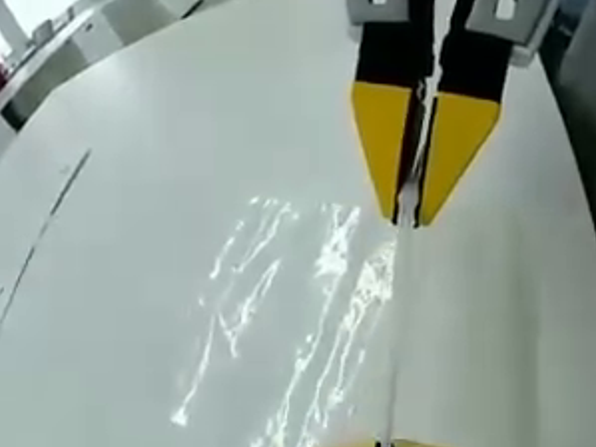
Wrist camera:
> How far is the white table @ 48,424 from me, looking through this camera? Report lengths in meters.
about 0.282 m
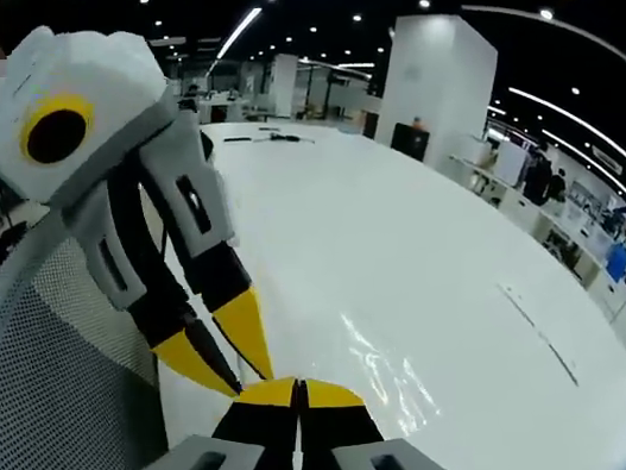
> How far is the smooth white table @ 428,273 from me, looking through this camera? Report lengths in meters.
about 0.407 m
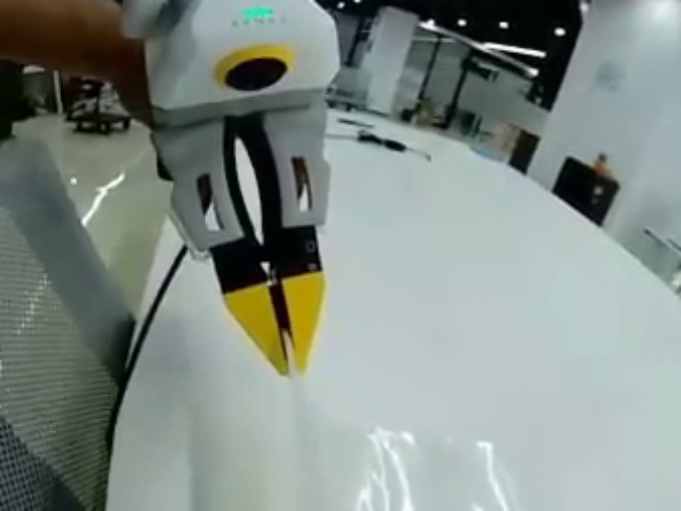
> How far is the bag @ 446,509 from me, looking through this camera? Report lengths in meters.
about 0.218 m
